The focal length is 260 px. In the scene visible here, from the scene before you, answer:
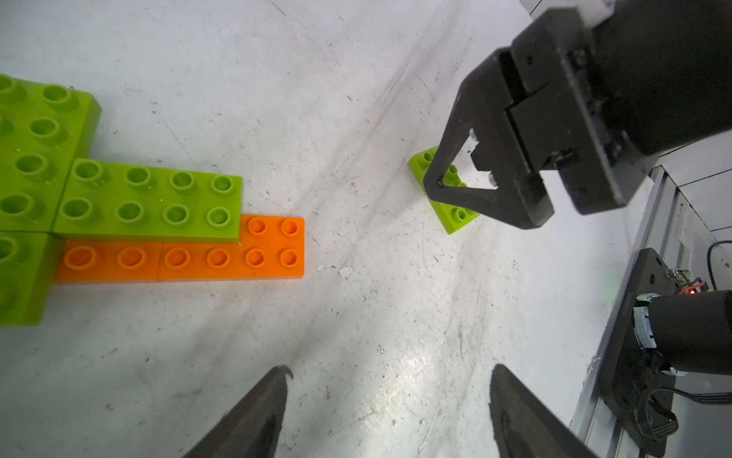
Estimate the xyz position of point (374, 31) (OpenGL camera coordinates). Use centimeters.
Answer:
(-0.1, 16.5, -22.9)

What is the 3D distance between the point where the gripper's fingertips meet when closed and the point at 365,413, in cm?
5.8

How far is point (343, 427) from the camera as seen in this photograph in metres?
0.13

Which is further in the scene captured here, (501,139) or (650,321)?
(650,321)

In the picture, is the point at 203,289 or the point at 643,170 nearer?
the point at 643,170

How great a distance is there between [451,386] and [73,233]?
0.635 ft

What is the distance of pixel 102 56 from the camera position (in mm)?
137

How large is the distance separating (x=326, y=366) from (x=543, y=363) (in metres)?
0.17

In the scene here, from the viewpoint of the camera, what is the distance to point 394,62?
22.7cm

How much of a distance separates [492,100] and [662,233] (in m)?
0.39

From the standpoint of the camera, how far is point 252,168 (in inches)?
5.91

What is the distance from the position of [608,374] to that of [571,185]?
0.690 feet

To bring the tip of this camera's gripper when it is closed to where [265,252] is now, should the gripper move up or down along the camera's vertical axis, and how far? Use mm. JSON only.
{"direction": "up", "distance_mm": 40}

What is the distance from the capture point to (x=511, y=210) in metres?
0.12

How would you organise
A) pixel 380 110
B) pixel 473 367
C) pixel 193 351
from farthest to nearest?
pixel 380 110 → pixel 473 367 → pixel 193 351

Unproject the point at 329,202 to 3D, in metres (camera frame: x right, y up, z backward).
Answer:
(-0.029, 0.016, -0.163)

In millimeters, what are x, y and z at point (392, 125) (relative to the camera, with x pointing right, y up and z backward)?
(14, 77, -203)

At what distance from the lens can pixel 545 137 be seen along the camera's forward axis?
97 millimetres

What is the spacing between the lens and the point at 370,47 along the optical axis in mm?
220

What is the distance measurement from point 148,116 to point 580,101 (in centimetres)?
19.7

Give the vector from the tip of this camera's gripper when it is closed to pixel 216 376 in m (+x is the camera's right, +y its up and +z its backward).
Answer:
(-0.072, -0.012, -0.021)

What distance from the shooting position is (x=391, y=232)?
0.17 m

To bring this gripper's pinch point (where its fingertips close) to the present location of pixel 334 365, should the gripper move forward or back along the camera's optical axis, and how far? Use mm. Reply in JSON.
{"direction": "forward", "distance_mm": 42}

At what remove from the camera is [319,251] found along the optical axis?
0.15 meters

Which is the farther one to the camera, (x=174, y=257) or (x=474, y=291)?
(x=474, y=291)

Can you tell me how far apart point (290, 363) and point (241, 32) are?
0.657 feet

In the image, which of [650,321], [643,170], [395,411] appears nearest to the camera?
[643,170]
